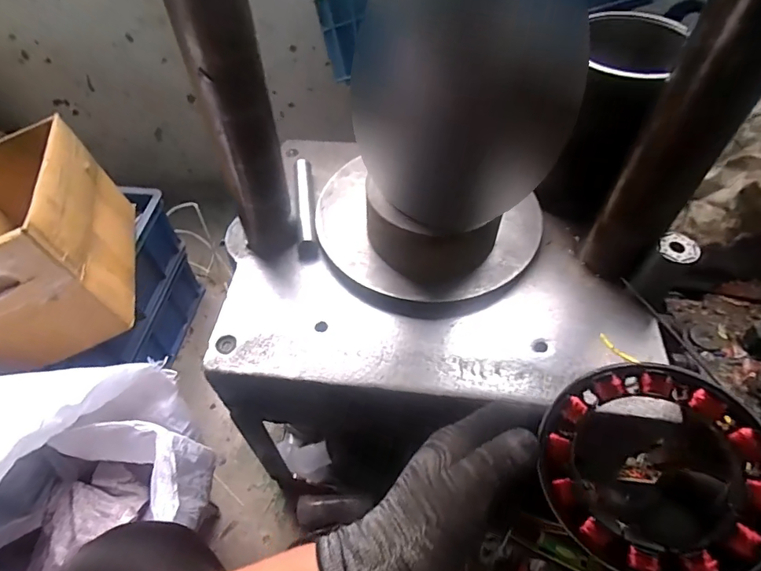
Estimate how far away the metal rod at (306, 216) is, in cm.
59.3
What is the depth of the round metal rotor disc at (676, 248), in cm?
44.7
